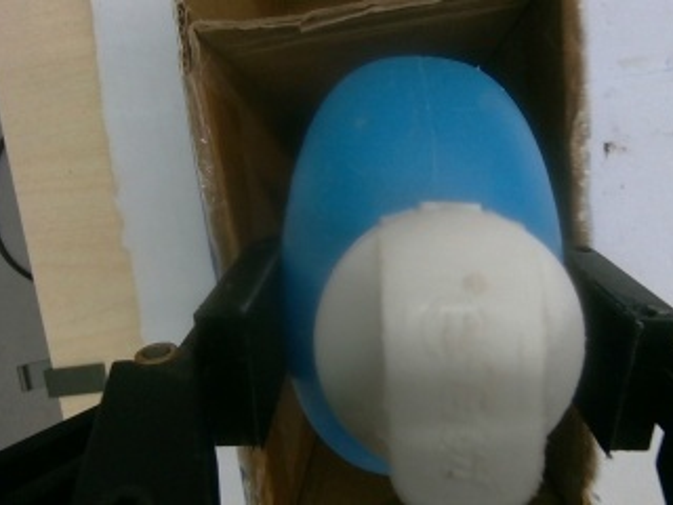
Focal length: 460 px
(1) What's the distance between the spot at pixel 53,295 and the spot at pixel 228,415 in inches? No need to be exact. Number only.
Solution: 12
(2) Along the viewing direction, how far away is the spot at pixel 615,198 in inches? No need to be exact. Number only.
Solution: 10
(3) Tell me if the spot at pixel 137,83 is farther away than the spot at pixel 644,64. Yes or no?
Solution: yes
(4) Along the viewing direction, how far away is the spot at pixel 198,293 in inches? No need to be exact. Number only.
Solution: 12
